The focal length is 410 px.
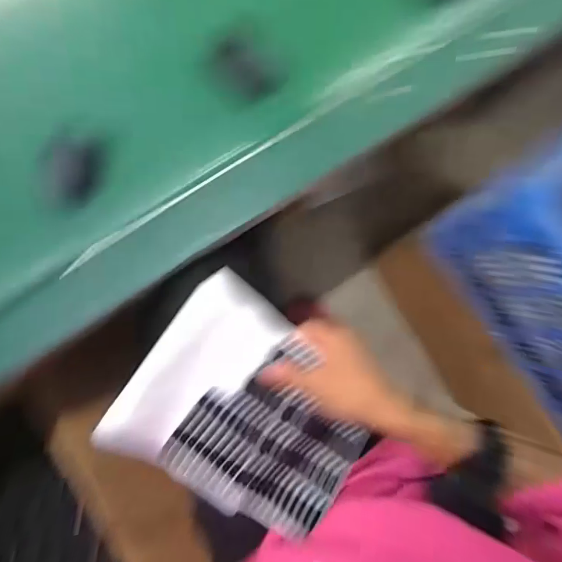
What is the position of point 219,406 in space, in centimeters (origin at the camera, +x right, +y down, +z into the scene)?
(-6.1, 12.5, 41.2)

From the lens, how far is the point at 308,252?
1216mm

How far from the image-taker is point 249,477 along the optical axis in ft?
1.413

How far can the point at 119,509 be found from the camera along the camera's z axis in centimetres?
70.9

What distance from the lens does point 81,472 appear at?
677 mm

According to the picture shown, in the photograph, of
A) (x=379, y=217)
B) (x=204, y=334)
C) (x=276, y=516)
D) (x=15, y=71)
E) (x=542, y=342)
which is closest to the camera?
(x=204, y=334)

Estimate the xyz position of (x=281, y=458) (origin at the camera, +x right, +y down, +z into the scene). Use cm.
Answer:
(0.0, 18.6, 43.4)

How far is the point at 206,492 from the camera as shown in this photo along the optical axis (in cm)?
42.3

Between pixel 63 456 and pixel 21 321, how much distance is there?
0.253m

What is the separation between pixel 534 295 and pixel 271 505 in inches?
17.69

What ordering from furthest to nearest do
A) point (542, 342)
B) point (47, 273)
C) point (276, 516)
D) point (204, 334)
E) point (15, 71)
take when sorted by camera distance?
point (542, 342) → point (47, 273) → point (15, 71) → point (276, 516) → point (204, 334)

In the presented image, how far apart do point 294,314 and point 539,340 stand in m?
0.694

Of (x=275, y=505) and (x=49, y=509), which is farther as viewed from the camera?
(x=49, y=509)

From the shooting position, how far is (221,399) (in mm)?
410

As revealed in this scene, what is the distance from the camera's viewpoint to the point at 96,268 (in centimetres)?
64.4

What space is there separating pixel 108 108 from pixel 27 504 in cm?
76.7

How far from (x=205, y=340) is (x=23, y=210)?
311mm

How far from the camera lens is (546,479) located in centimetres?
35.7

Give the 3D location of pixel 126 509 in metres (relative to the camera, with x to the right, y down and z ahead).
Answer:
(-0.266, 0.395, 0.714)

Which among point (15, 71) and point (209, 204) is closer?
point (15, 71)

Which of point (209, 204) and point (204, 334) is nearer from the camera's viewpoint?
point (204, 334)

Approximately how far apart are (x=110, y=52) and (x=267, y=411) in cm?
53.5

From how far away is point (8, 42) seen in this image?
46.9 centimetres
